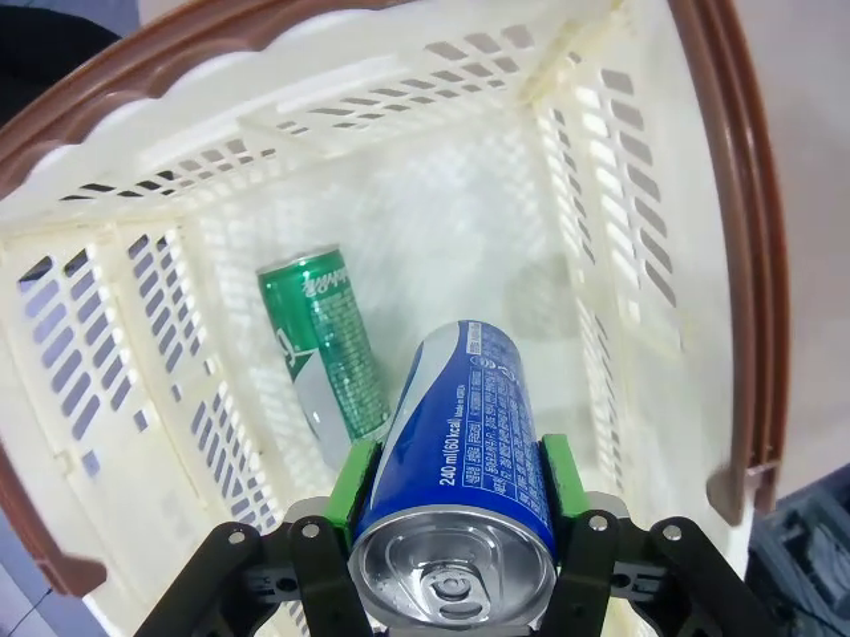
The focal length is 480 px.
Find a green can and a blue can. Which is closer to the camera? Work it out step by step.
Green can: pixel (308, 295), depth ~ 24.9 cm
Blue can: pixel (453, 551), depth ~ 9.9 cm
Depths: 9.9 < 24.9
Answer: blue can
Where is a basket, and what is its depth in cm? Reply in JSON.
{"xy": [545, 169], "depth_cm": 27.0}
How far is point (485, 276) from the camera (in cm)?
29.1
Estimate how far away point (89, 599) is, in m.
0.138
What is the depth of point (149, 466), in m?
0.206
